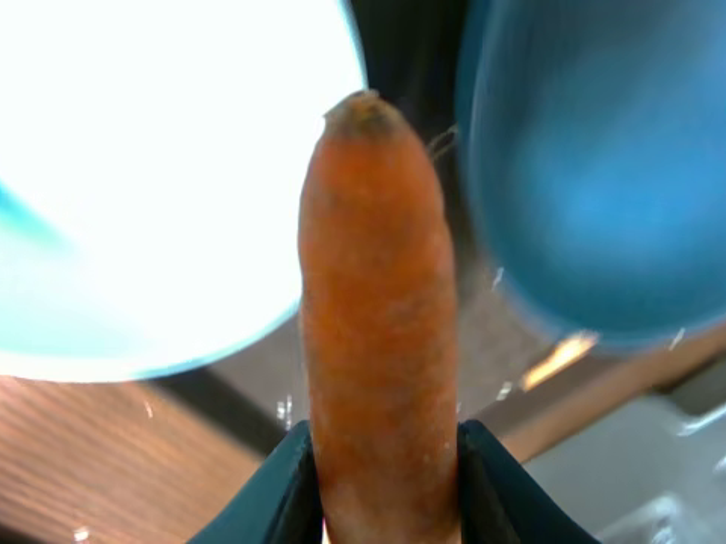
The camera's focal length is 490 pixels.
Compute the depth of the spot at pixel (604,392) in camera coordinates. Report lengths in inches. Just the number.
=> 12.1
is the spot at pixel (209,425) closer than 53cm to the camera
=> Yes.
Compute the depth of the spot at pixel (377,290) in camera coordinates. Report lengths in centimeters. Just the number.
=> 6.8
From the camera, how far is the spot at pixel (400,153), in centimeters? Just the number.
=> 6.6
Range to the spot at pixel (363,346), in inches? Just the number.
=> 2.8
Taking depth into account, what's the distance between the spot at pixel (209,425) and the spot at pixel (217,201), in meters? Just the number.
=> 0.111
